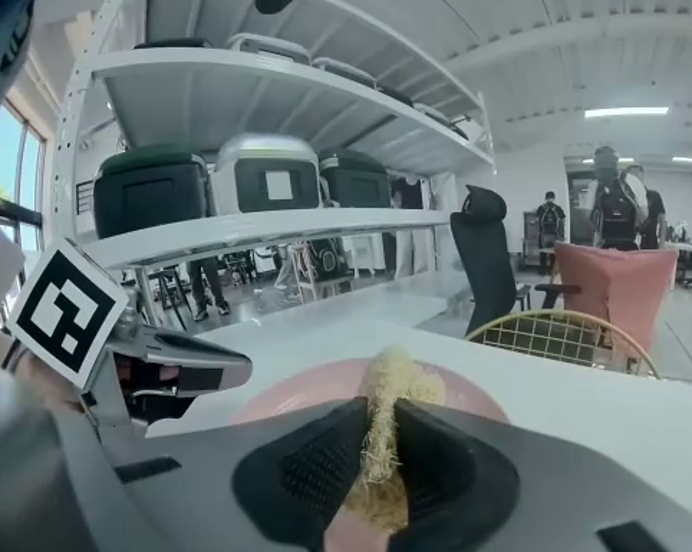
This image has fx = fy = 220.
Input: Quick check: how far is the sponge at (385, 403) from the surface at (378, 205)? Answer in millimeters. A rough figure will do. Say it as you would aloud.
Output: Seven hundred sixty-one millimetres
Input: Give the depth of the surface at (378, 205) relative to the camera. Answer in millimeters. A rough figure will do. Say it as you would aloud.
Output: Seven hundred seventy-nine millimetres
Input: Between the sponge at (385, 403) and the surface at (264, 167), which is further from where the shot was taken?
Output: The surface at (264, 167)
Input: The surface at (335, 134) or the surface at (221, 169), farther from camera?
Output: The surface at (335, 134)
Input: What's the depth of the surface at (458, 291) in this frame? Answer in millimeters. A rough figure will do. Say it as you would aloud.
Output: One thousand five millimetres
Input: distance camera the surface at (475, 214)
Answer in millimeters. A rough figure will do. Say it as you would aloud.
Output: Eight hundred ten millimetres
